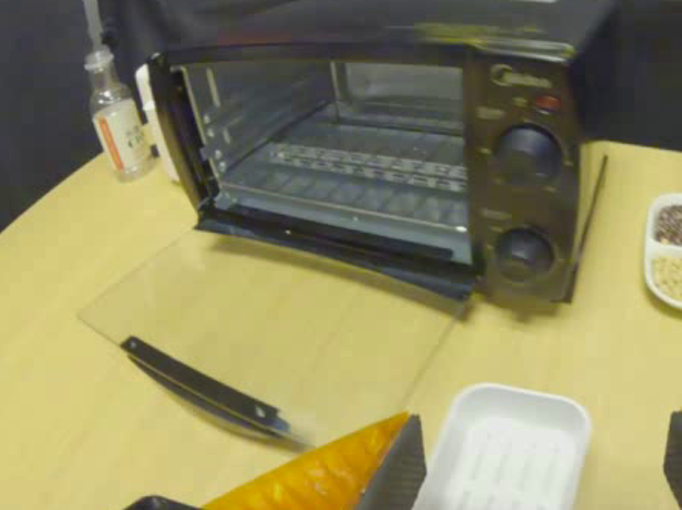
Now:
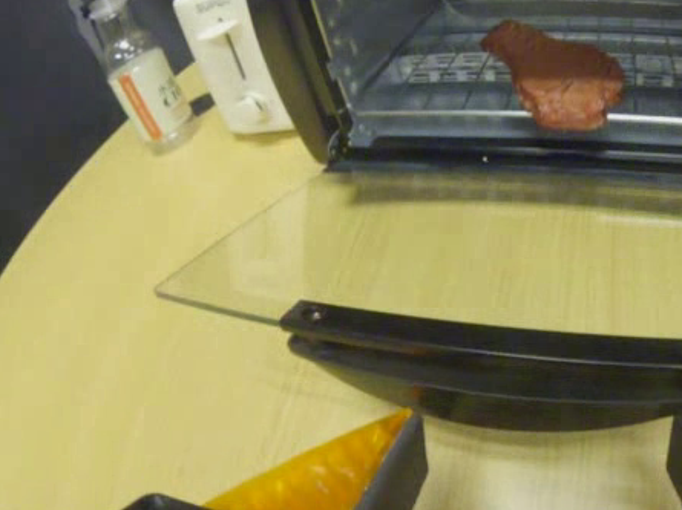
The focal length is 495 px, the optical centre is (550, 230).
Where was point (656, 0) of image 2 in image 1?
hidden
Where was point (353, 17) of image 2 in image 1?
[229, 115]
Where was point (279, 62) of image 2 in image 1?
[172, 141]
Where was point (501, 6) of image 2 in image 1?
[378, 103]
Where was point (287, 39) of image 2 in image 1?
[173, 128]
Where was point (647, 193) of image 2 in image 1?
[395, 276]
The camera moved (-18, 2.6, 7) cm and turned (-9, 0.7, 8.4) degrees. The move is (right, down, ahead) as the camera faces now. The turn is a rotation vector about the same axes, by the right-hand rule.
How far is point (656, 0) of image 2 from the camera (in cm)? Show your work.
Match in image 1: hidden, so can't triangulate
Depth by eye ≈ 39.4 cm
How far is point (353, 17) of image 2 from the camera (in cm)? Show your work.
Match in image 1: (229, 115)
Lens distortion: too large to triangulate
Depth by eye ≈ 26.1 cm
